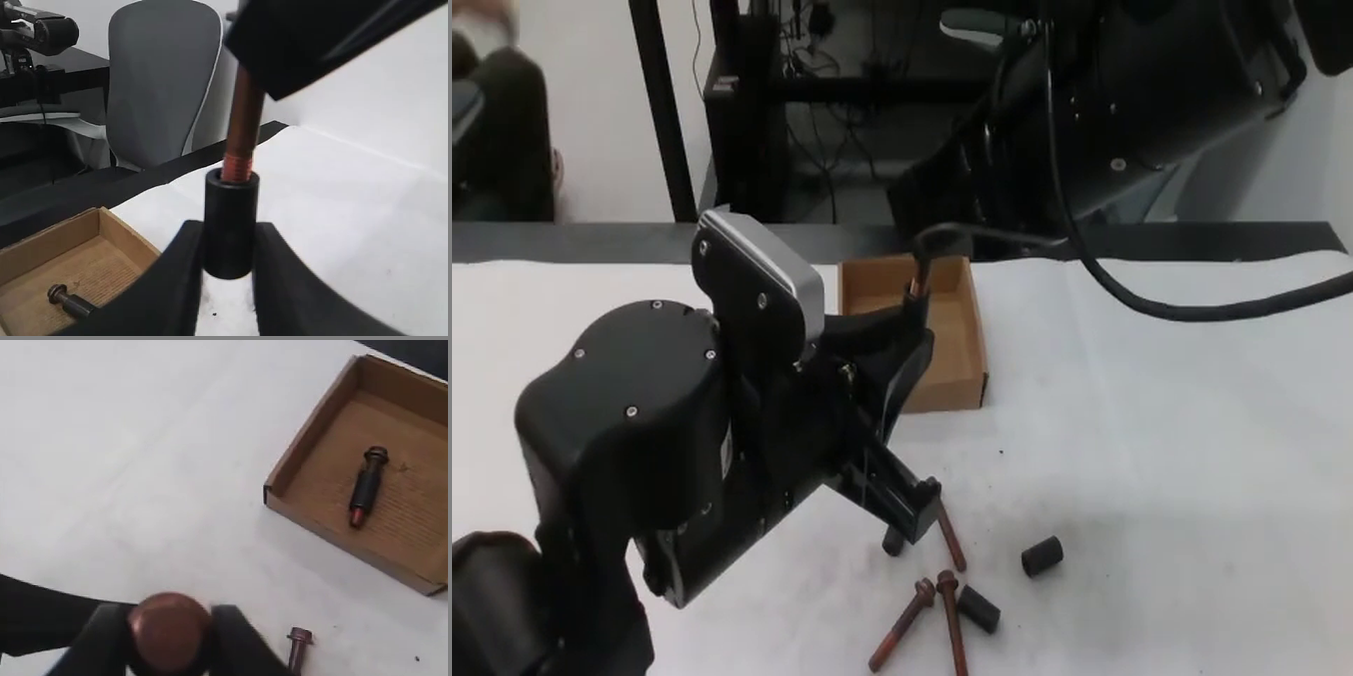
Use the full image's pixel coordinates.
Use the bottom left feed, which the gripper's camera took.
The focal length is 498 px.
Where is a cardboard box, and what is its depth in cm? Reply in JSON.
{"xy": [311, 433], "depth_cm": 43.2}
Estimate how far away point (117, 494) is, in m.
0.465
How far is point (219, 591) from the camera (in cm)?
41.7
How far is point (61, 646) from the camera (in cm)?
17.0
